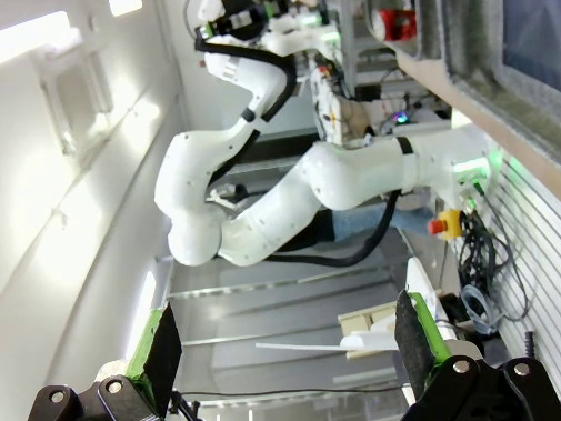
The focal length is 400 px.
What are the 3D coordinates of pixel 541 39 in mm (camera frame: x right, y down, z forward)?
(290, -187, 357)

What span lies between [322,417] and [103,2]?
4137 millimetres

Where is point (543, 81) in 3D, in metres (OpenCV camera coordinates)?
(0.298, -0.144, 0.377)

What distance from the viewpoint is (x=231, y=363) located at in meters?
3.355

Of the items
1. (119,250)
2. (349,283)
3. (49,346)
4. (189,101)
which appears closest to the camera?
(49,346)

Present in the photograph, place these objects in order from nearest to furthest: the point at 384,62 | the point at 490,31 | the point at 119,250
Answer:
1. the point at 490,31
2. the point at 384,62
3. the point at 119,250

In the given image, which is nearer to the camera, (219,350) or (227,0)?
(227,0)

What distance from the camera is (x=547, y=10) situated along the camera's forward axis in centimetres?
32.9

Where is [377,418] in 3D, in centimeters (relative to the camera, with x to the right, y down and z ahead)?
(77.3, 165.0, 289.7)

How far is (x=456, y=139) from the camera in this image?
82.2 centimetres

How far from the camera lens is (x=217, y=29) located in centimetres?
62.3

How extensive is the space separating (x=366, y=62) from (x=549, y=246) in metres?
2.056

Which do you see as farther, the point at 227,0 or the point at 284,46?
the point at 284,46

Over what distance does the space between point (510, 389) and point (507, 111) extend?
392 millimetres

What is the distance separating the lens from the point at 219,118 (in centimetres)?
610.3

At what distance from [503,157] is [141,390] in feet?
2.659

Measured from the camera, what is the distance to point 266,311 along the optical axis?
3675mm

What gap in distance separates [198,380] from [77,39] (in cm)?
298.7

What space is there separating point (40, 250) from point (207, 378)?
183.5 cm

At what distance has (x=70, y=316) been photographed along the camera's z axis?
7.503ft

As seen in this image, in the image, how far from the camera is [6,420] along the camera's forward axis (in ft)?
4.922

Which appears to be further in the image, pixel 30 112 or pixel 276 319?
pixel 276 319

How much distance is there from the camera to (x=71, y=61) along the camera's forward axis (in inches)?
104.99
